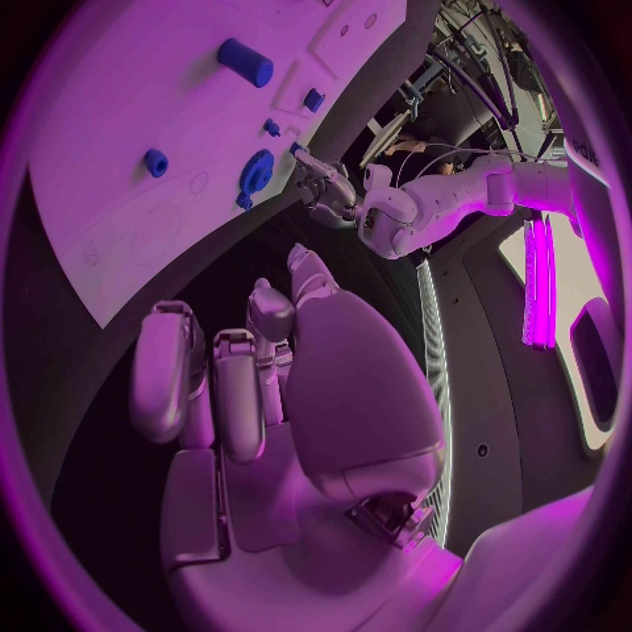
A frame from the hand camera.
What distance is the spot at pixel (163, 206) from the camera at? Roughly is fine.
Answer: 12cm
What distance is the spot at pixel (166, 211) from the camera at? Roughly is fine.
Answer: 13cm
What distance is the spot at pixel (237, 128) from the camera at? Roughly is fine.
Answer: 13cm
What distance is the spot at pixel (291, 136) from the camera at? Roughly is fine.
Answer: 23cm
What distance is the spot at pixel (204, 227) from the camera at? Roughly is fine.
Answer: 21cm
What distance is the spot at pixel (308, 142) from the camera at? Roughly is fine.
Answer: 30cm
